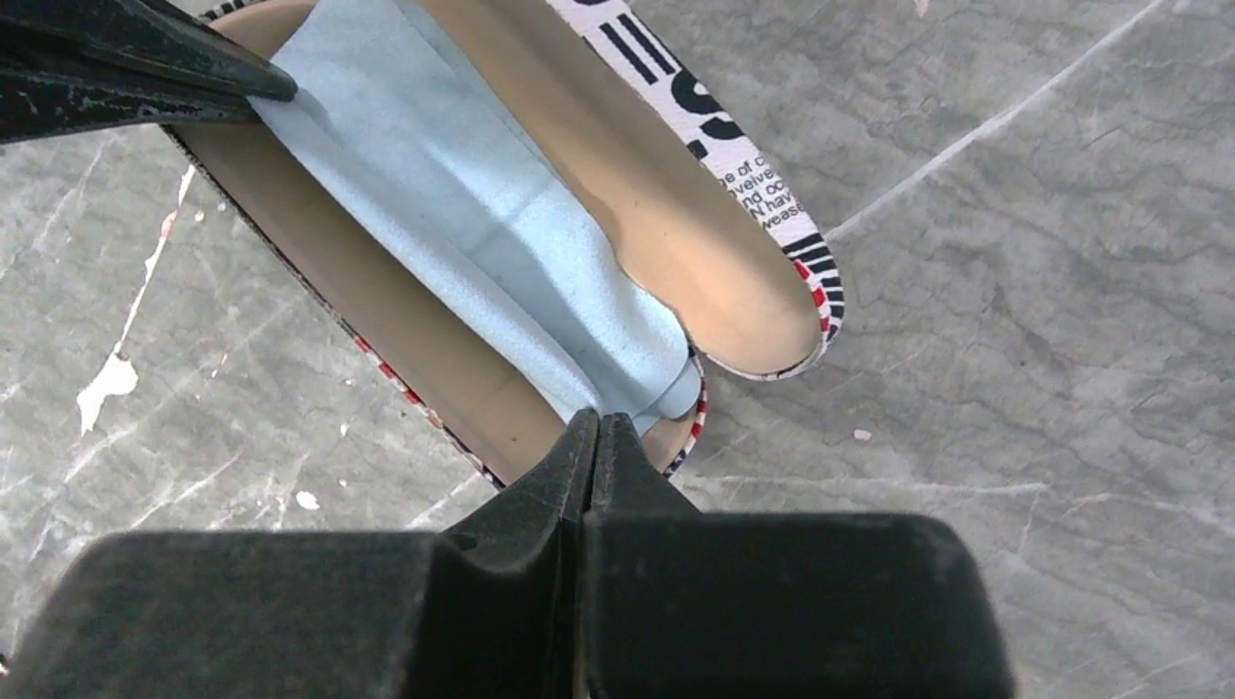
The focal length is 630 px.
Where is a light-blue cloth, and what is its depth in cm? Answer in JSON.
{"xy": [396, 124], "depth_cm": 16.1}
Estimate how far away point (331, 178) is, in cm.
14.5
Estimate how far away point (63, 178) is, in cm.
20.6
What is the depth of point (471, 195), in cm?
16.2
